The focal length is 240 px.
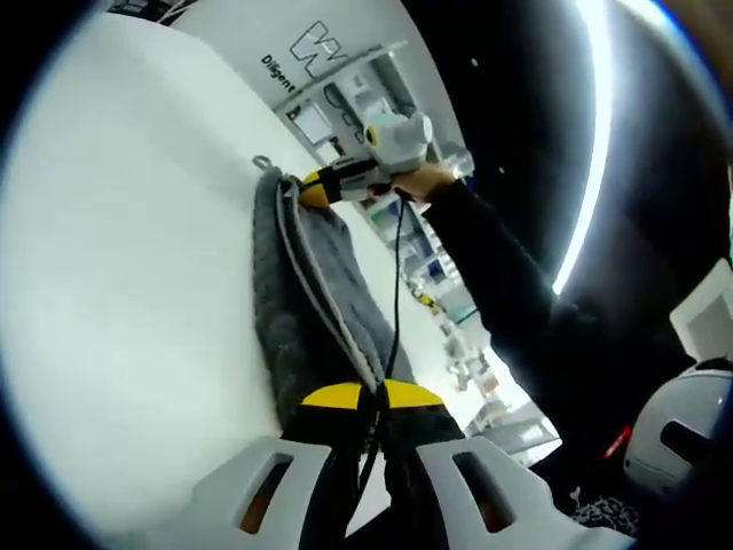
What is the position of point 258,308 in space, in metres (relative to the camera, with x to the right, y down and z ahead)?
(-0.073, 0.023, 0.145)

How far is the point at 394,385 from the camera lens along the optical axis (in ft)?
0.312

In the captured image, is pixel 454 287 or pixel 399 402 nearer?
pixel 399 402

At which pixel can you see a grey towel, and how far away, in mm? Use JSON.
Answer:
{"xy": [307, 299], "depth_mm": 156}

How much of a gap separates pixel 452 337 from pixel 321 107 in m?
2.578

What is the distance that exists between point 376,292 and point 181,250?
41.7 cm

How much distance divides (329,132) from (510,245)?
2404 mm

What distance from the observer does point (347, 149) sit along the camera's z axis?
270.5 cm

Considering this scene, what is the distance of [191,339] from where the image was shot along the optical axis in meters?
0.088

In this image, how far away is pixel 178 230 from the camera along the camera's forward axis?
0.111 meters

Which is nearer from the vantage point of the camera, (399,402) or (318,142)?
(399,402)

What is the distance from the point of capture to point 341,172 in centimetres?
31.2

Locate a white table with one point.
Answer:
(126, 275)

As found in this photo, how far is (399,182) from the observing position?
0.314m

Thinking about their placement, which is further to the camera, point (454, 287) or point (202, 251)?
point (454, 287)

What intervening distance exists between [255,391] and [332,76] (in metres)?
2.217

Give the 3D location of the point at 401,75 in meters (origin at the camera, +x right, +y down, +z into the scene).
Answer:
(0.284, -1.854, 1.688)

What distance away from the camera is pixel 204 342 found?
94mm

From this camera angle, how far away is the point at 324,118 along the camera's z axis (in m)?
2.000
